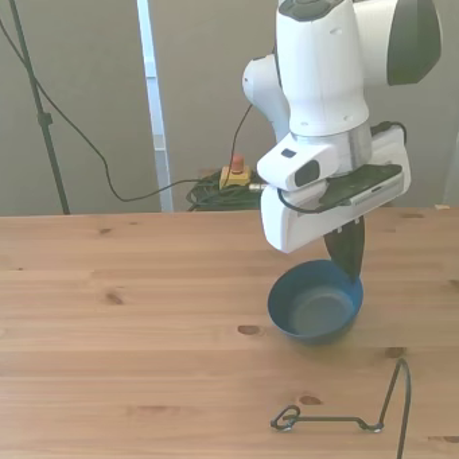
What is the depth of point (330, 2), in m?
0.498
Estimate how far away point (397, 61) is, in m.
0.570
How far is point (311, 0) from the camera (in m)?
0.506
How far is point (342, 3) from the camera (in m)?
0.500
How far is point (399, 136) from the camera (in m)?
0.635
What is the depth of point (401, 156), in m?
0.629
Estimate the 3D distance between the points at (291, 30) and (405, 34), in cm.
13.6
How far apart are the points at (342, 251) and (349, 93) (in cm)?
20.2
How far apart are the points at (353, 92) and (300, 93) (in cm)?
5.3
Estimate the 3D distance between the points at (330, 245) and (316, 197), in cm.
8.8
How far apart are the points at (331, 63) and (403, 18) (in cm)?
11.5
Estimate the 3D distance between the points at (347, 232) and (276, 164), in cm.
14.2
